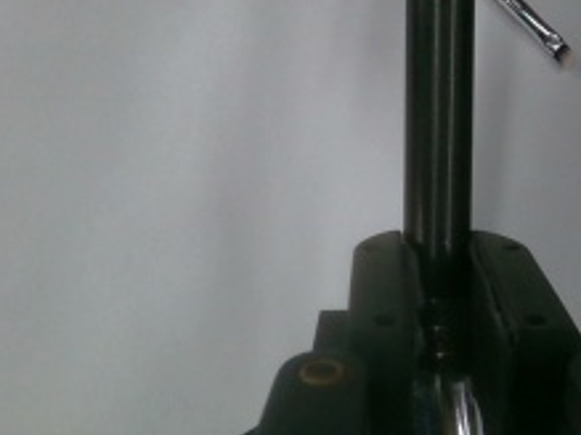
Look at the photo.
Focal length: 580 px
(1) If I'm looking through this camera, how far away is pixel (38,417)? Report lengths in meters.
Solution: ~0.177 meters
(2) From the camera's point of view, how much farther is pixel (290,338) than pixel (290,412)? Report lengths in meters.
Solution: ~0.111 meters
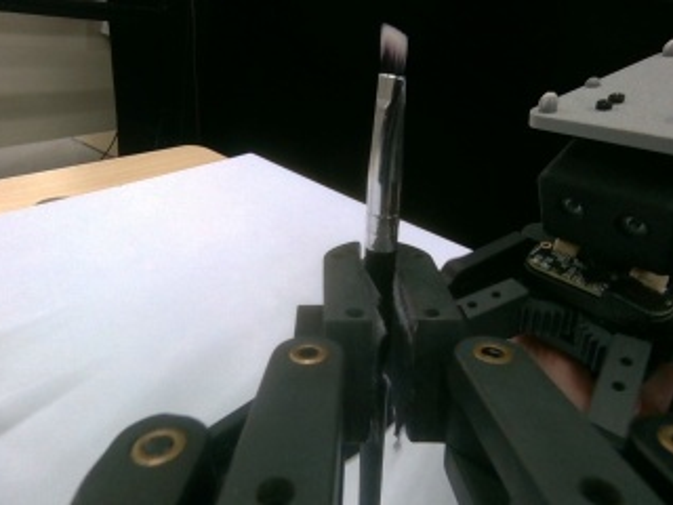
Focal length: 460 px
(3) If I'm looking through this camera, how far away is pixel (444,224)? Report lengths in meters.
Solution: ~0.999 meters
(4) From the camera's point of view, how much farther is pixel (171,108) than pixel (266,182)? Report lengths in meters.
Solution: ~0.807 meters
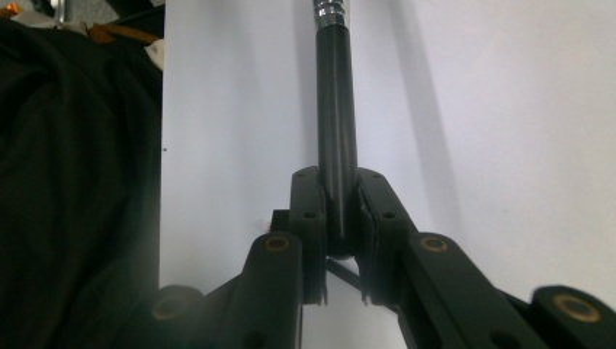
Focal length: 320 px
(5) If I'm looking through this camera, how far away is pixel (406,83)? Report lengths in meters.
Solution: ~0.165 meters
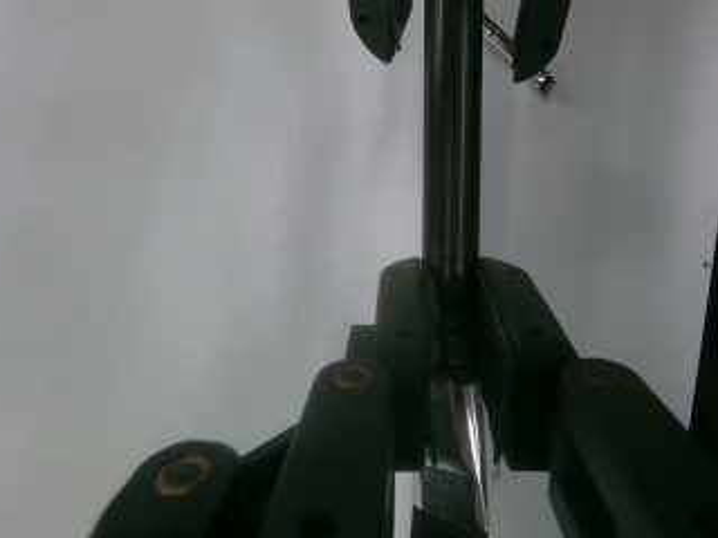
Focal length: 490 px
(6) If I'm looking through this camera, how far away is pixel (474,81)? Report lengths in meters.
Solution: ~0.082 meters
